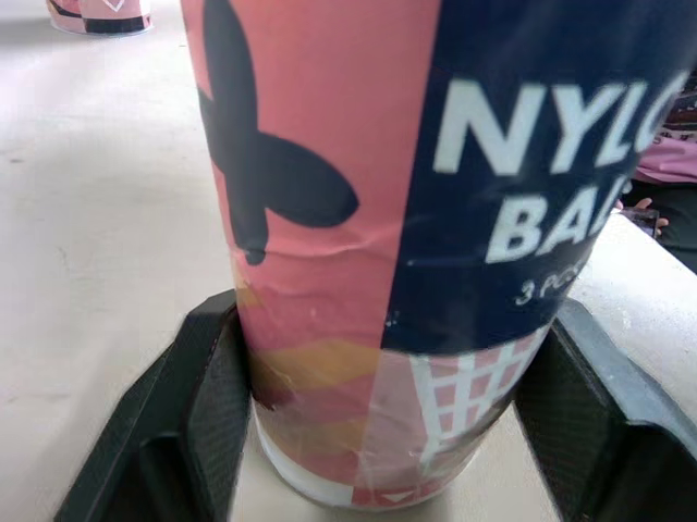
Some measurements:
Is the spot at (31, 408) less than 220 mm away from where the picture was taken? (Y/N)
Y.
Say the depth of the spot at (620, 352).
~6.6 cm.
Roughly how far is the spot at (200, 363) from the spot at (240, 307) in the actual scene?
~1.2 cm.
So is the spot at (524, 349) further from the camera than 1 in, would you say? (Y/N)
Y.
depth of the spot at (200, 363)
~6.5 cm.
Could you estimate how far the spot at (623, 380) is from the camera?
~6.2 cm.
